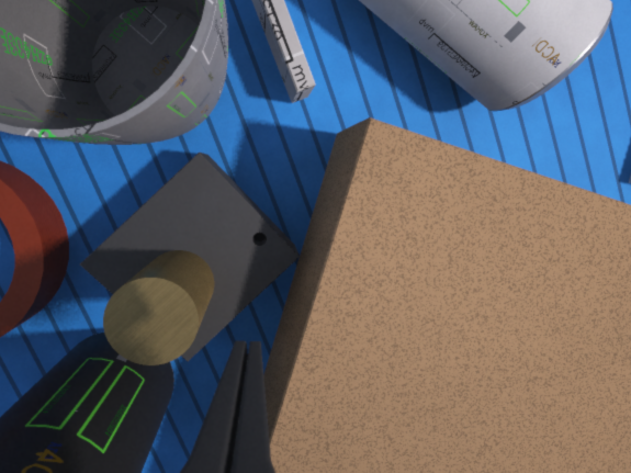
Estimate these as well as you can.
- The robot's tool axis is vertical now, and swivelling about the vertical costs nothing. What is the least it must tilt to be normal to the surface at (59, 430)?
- around 90°
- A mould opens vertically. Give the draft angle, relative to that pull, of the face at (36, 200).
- around 0°
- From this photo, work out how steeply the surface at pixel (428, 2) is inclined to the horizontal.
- around 57°
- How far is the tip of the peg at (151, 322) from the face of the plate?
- around 2 in
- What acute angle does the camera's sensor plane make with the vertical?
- around 76°
